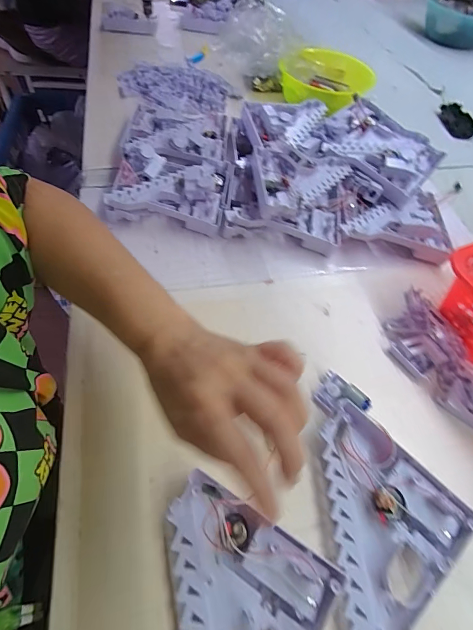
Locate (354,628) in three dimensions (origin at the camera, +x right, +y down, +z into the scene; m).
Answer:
(0.085, 0.226, 0.274)

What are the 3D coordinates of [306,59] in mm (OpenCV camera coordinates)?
(151, -552, 664)

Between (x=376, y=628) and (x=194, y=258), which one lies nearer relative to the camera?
(x=376, y=628)

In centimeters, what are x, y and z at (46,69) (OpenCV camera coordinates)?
(-78.7, -102.4, 124.0)

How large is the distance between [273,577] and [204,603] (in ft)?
0.175

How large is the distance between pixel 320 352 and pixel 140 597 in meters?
0.271

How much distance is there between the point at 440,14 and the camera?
3.110 ft

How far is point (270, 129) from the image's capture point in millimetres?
515

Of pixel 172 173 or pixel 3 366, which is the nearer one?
pixel 3 366

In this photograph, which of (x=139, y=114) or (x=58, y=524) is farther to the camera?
(x=139, y=114)

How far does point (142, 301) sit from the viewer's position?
0.864 feet

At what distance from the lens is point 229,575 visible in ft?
0.905

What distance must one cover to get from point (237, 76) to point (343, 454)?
2.596 ft

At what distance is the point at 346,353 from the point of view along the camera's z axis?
0.403 m

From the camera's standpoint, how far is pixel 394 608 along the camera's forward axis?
0.281 m

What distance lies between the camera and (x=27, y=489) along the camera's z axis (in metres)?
0.241

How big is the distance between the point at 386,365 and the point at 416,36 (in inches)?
49.23

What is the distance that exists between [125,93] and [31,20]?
94.7 centimetres

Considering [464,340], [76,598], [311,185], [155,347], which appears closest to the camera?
[155,347]

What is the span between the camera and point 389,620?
10.98 inches

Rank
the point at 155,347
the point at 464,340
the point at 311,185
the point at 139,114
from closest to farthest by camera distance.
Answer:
the point at 155,347, the point at 464,340, the point at 311,185, the point at 139,114

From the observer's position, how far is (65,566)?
27.5 cm

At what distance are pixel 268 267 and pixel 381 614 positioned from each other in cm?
33.9
